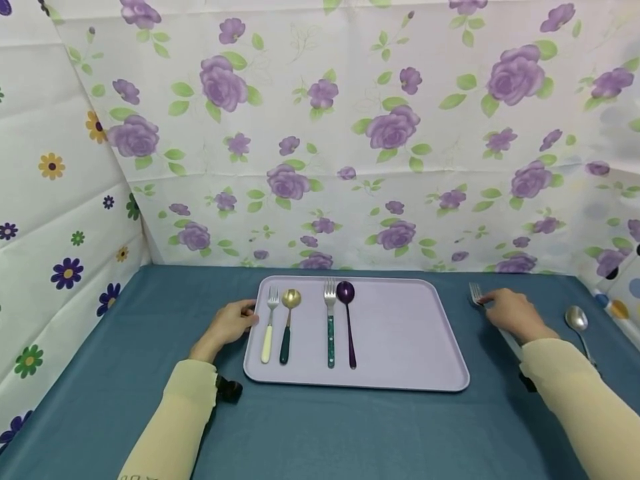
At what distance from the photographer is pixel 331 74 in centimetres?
50.6

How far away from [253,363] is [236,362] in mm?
31

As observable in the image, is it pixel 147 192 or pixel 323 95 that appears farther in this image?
pixel 147 192

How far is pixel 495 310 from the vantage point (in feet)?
1.905

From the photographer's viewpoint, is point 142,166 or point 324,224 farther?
point 324,224

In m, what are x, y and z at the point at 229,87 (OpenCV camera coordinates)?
(-0.146, -0.271, 0.515)

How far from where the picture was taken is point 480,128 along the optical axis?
578mm

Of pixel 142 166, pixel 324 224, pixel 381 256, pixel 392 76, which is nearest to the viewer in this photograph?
pixel 392 76

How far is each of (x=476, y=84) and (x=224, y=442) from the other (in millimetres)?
705

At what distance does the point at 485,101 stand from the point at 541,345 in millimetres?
412

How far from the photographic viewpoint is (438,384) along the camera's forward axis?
54.8 cm

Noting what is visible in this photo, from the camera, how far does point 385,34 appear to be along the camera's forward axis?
47.7 centimetres

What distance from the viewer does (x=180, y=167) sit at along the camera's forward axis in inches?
23.60

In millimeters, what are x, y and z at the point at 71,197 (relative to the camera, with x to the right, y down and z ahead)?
(-392, -75, 482)

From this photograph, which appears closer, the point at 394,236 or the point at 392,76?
the point at 392,76

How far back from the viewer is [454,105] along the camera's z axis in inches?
21.61

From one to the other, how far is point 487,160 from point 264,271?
52.9 centimetres

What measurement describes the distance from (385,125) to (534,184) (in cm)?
32.0

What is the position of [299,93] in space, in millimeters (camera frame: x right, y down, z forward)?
(-34, -260, 523)

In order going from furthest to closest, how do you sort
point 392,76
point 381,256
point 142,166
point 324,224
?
1. point 381,256
2. point 324,224
3. point 142,166
4. point 392,76

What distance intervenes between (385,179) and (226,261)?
16.28 inches

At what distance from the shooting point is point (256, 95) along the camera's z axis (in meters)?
0.524

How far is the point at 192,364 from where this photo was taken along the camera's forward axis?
481mm
